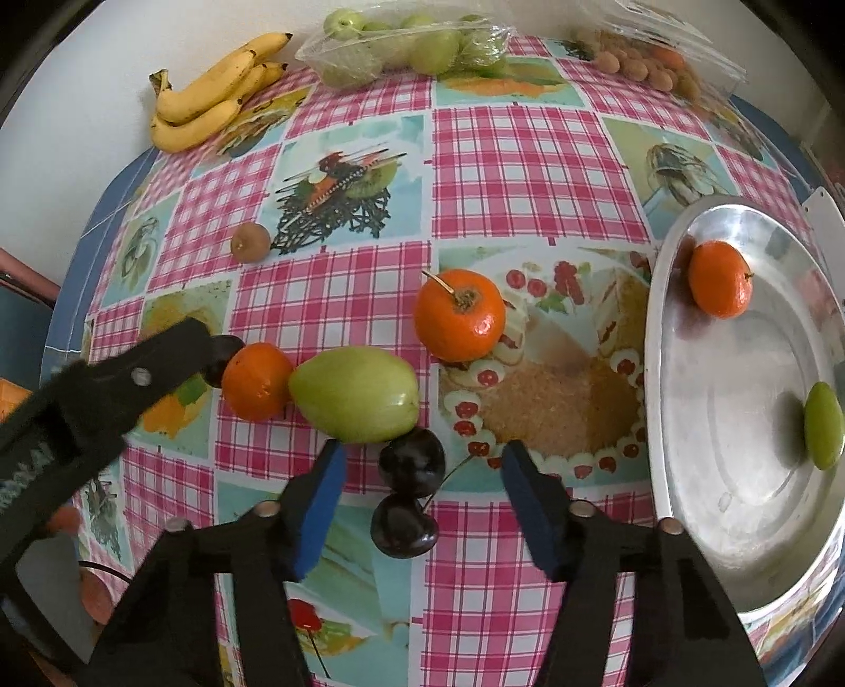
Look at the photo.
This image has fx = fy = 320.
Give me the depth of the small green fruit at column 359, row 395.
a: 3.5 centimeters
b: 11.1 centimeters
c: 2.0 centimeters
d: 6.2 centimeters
b
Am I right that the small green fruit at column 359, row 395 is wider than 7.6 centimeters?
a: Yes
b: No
b
